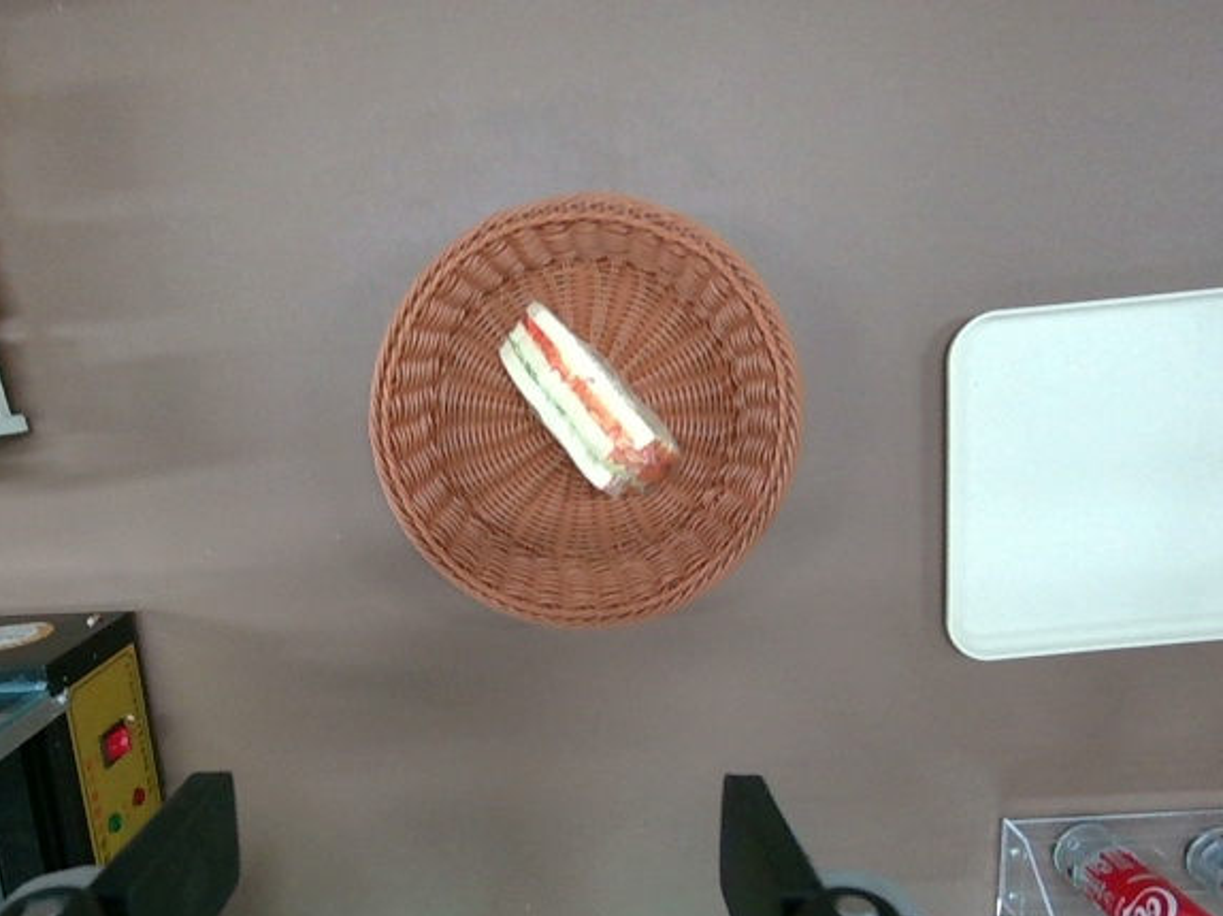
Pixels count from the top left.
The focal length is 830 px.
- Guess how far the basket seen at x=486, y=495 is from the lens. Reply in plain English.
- The camera sees the basket seen at x=486, y=495 at a depth of 62.0 centimetres.
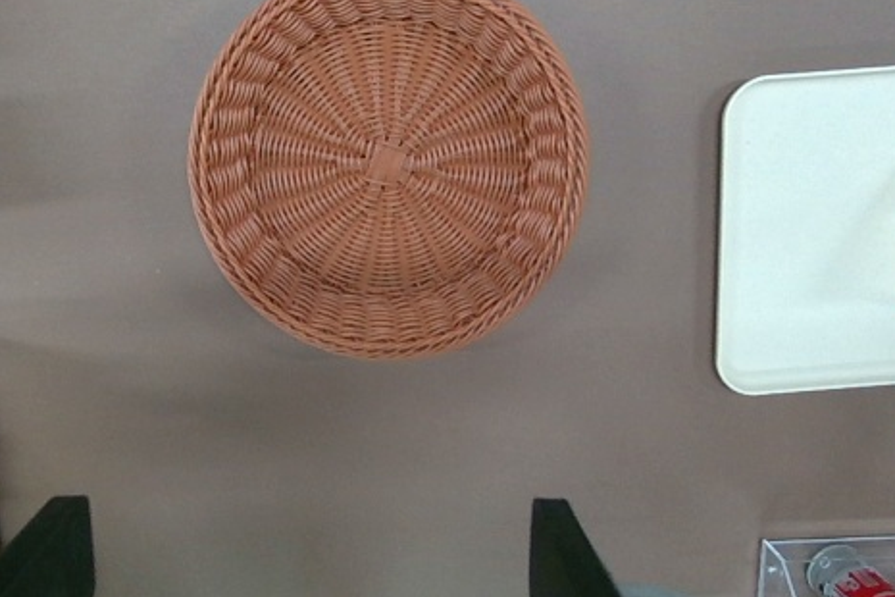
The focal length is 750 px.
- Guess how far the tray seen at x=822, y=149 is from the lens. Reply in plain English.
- The camera sees the tray seen at x=822, y=149 at a depth of 59.7 centimetres.
